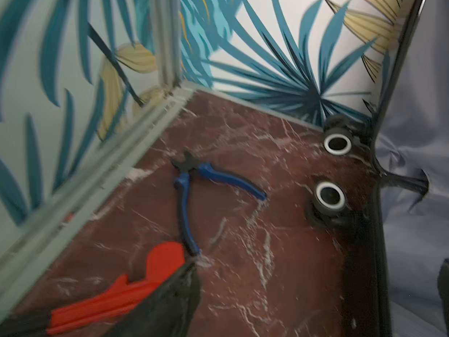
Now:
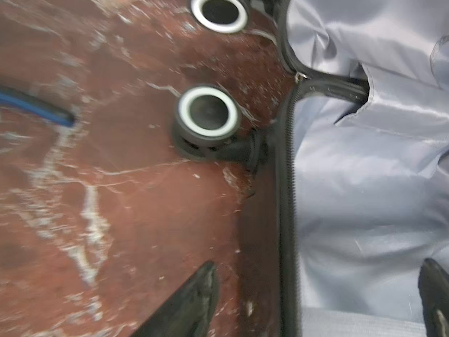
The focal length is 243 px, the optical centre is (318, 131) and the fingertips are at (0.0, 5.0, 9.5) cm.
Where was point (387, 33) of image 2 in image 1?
[443, 152]
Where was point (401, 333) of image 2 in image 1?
out of view
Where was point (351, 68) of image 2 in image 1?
[416, 173]
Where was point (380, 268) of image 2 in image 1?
out of view
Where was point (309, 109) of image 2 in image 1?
[388, 196]
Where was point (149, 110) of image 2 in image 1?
[295, 196]
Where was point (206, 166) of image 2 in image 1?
[323, 234]
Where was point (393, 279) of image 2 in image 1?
out of view
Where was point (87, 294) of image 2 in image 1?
[262, 293]
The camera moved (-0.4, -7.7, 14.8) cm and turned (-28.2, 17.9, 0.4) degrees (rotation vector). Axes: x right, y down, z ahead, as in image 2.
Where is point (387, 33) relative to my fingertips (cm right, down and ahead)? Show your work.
In image 1: (443, 152)
Lens distortion: small
Without the rotation = (443, 152) rotated by (28.2, -17.9, -0.4) degrees = (362, 29)
Disparity in x = 362 - 387 = -25 px
Pixels from centre = 362 - 318 = 44 px
Depth = (focal length * move right - pixels from centre * move ahead) / disparity = (243 * (-0.4) - 44 * 14.8) / (-25) = (-97.2 - 651.2) / (-25) = -748.4 / (-25) = 29.9 cm
Right of the camera: about 8.6 cm
Down from the camera: about -11.2 cm
From the fingertips = (right, down, depth) - fingertips = (8.6, -11.2, 29.9) - (0.0, 5.0, 9.5) = (8.6, -16.2, 20.4) cm
If I closed now, would that point be between the fingertips? no
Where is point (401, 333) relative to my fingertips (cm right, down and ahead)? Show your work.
In image 1: out of view, so can't triangulate
Depth: about 17.9 cm
Right of the camera: about 6.1 cm
Down from the camera: about 14.0 cm
From the fingertips = (right, down, depth) - fingertips = (6.1, 14.0, 17.9) - (0.0, 5.0, 9.5) = (6.1, 9.0, 8.4) cm
If I closed now, would that point be between the fingertips? no
